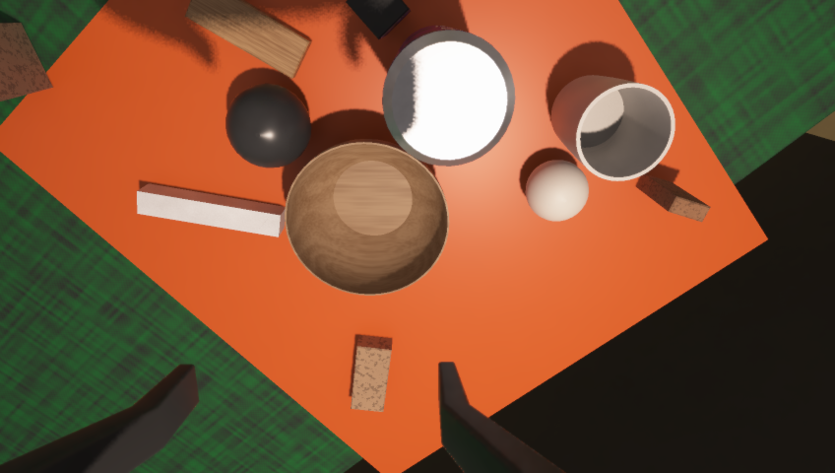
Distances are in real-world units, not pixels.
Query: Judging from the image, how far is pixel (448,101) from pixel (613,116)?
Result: 7 inches
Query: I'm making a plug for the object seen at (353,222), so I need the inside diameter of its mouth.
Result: 4 inches
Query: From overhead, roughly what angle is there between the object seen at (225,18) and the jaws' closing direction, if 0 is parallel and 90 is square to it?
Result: 31°
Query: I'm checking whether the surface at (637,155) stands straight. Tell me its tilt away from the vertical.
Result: 2°
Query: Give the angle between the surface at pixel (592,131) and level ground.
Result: 0°
